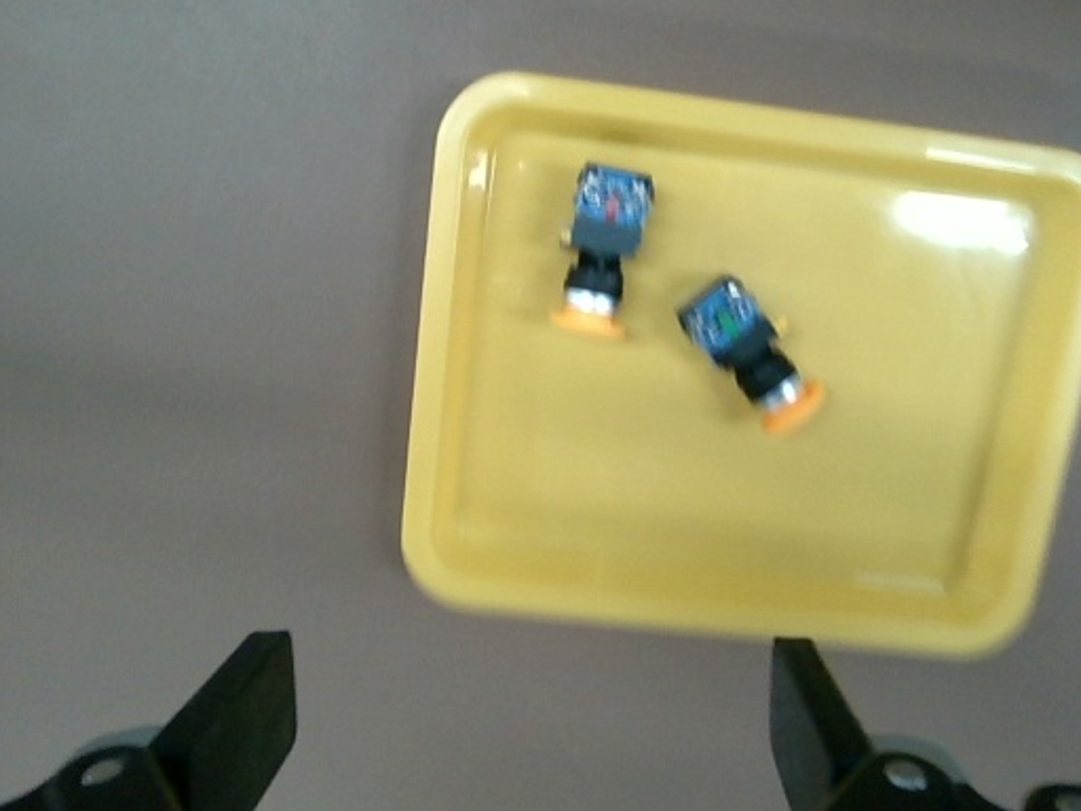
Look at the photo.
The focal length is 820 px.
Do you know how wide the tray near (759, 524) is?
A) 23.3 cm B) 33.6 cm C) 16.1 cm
B) 33.6 cm
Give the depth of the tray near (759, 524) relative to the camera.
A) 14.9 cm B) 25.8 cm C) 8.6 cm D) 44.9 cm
D) 44.9 cm
